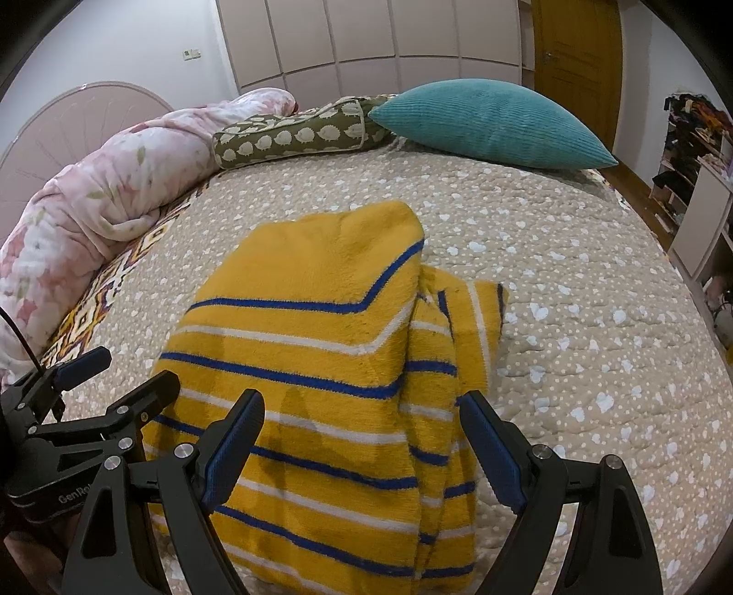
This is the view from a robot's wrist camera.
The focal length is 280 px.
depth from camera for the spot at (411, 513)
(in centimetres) approx. 9.5 centimetres
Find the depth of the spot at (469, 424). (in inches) approx. 4.0 inches
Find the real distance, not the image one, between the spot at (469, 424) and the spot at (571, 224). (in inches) approx. 12.9 inches
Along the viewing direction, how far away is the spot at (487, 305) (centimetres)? approx. 16.9 centimetres
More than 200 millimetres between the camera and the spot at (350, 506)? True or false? false
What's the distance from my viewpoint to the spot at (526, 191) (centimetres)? approx. 31.7 centimetres
